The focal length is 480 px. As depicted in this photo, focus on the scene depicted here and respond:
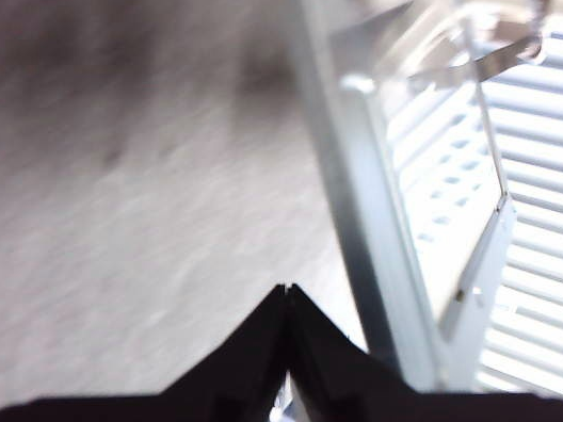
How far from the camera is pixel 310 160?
0.925 feet

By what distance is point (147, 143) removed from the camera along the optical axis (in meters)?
0.163

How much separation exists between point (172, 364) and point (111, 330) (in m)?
0.056

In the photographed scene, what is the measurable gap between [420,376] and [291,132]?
0.133 metres

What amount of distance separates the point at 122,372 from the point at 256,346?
0.122m

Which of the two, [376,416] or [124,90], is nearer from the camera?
[376,416]

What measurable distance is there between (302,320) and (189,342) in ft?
0.472

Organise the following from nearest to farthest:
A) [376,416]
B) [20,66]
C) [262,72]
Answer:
[376,416] < [20,66] < [262,72]

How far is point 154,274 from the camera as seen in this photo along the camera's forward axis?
0.192 meters

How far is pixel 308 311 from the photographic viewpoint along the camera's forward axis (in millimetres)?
111

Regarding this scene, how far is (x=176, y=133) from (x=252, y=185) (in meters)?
0.067

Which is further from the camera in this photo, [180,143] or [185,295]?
[185,295]

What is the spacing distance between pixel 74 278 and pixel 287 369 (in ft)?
0.264

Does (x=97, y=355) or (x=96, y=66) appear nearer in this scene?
(x=96, y=66)

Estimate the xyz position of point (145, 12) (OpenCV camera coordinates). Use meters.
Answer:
(-0.040, -0.059, 0.144)

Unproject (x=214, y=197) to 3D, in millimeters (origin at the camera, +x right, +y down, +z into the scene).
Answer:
(-29, -6, 210)

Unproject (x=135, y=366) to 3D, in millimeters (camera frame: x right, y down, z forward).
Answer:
(-60, 64, 202)

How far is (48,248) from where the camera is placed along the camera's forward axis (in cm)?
14.4

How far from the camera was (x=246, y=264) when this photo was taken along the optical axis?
260 millimetres

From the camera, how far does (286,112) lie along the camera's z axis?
23.9cm

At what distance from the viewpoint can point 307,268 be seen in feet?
1.108

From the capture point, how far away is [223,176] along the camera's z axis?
21.0cm

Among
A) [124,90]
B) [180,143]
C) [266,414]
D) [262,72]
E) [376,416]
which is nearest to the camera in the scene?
[376,416]
